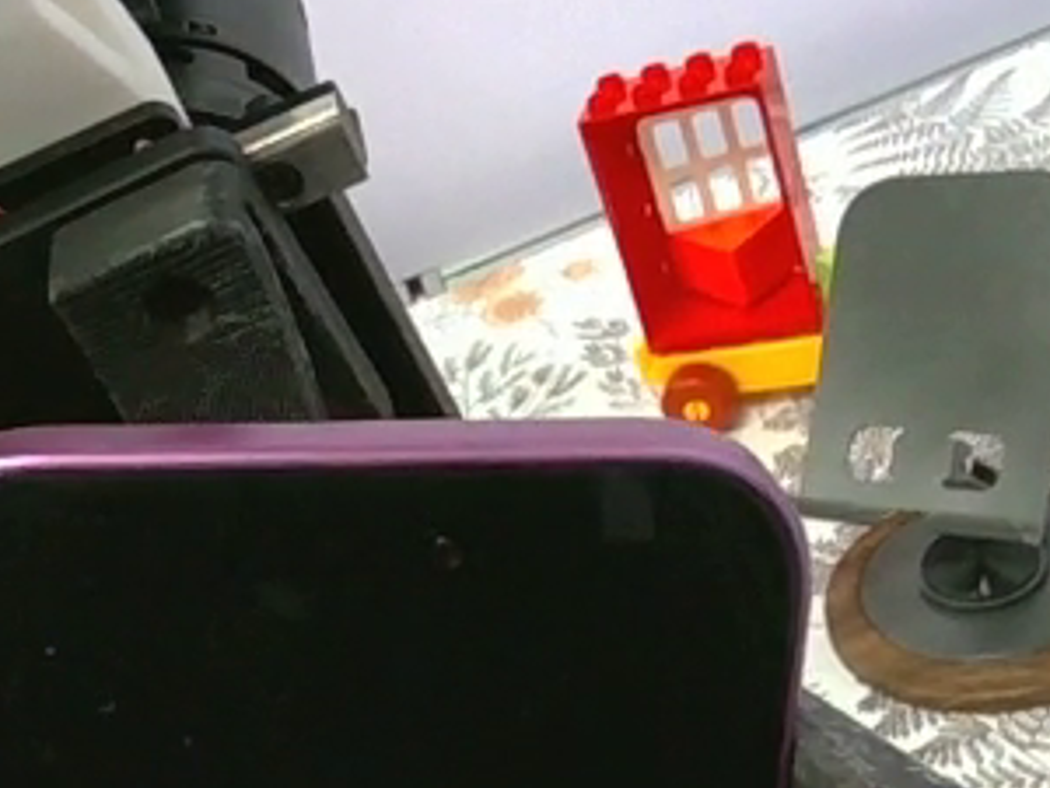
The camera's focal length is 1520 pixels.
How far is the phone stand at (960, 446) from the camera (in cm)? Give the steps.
Physical size: about 14.8 cm
Edge pixels: (905, 180), (1015, 708)
Size in the image = sqrt((1015 - 905)^2 + (708 - 180)^2) = 539 px
Distance from the camera = focal length * physical size / size in the image = 1520 * 14.8 / 539 = 41.7 cm
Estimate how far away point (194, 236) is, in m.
0.157
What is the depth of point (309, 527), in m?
0.112
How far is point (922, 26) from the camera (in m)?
0.806
